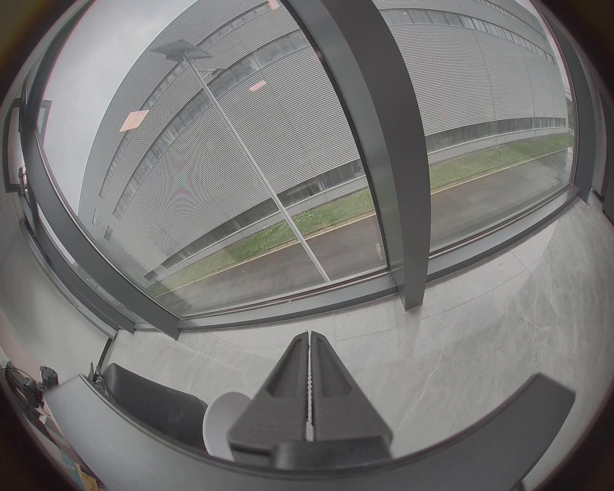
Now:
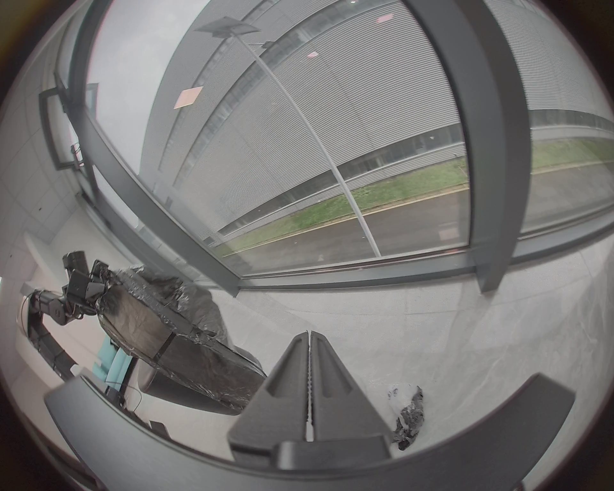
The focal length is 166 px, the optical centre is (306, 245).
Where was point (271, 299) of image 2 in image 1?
[211, 338]
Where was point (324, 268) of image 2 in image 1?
[261, 302]
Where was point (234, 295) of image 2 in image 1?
[175, 338]
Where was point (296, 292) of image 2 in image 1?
[235, 329]
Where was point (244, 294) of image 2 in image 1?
[185, 336]
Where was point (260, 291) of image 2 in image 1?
[200, 331]
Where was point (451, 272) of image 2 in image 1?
[374, 295]
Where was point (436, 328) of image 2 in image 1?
[365, 350]
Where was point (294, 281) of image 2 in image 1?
[231, 318]
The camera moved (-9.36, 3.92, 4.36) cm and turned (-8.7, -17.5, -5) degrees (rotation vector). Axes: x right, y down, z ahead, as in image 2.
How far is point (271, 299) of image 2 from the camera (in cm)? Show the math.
In image 1: (211, 338)
Lens distortion: too large to triangulate
Depth ≈ 95.3 cm
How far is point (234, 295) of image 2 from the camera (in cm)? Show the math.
In image 1: (175, 338)
Lens distortion: too large to triangulate
Depth ≈ 119.6 cm
